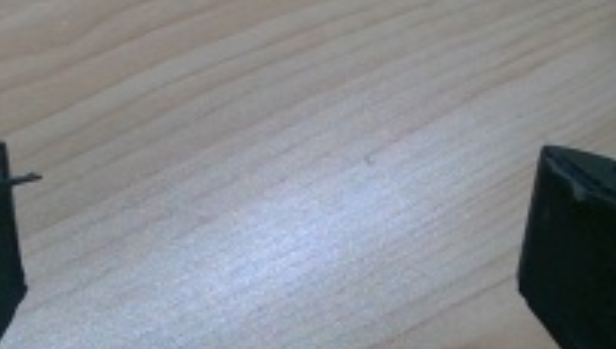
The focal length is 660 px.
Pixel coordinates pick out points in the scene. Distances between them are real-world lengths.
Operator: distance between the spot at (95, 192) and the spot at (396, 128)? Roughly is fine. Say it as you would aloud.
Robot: eight centimetres
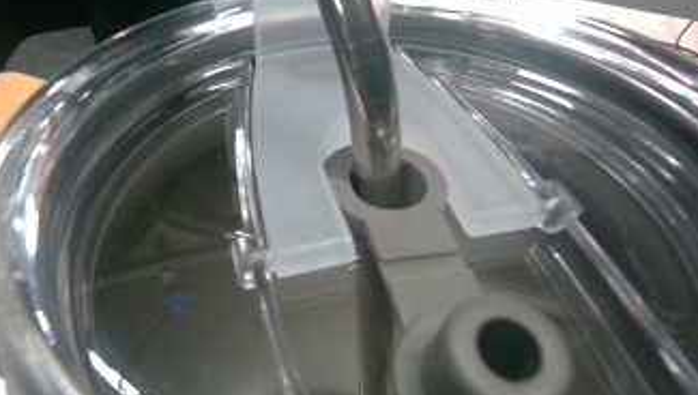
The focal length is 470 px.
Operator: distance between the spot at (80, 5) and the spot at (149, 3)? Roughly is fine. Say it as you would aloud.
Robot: twenty-three centimetres
